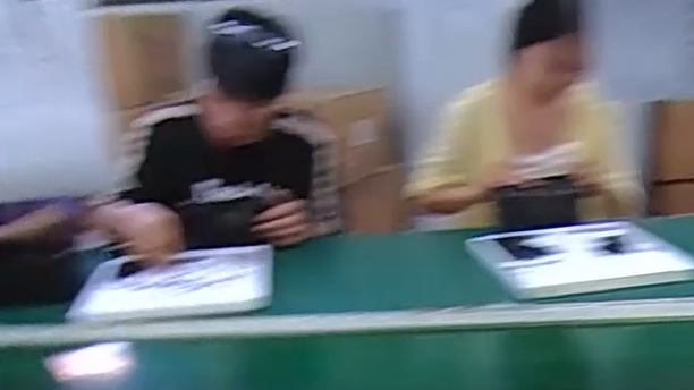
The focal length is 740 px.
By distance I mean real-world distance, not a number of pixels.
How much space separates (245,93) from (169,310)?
1.920ft

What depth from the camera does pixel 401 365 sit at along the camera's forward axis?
2146 millimetres

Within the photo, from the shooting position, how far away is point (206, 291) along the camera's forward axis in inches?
48.77

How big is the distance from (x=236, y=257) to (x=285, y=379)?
50.4 centimetres

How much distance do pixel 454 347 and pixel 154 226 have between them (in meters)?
1.15

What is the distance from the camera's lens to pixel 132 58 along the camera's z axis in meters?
2.43

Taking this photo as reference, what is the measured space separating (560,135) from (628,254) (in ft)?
1.44

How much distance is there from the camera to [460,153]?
5.426ft

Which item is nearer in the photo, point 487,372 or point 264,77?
point 264,77

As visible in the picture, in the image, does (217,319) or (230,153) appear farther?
(230,153)

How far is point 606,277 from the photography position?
123.5 centimetres

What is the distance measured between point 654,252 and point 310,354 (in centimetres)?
89.5

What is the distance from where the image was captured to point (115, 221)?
60.28 inches

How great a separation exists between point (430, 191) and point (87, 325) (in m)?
0.85

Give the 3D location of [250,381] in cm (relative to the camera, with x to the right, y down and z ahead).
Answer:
(-22.0, 42.3, 167.1)

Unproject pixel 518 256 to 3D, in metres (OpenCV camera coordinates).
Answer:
(0.307, 0.110, 1.317)

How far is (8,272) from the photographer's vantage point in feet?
4.56

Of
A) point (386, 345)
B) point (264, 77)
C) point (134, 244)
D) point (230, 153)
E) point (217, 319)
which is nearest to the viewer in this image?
point (217, 319)

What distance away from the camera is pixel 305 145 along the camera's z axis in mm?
1751

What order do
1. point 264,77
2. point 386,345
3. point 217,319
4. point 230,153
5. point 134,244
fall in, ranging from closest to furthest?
point 217,319
point 134,244
point 264,77
point 230,153
point 386,345

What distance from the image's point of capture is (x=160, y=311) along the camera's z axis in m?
1.19

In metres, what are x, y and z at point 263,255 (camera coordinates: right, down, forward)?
(-0.152, 0.111, 1.349)

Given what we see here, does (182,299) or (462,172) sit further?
(462,172)
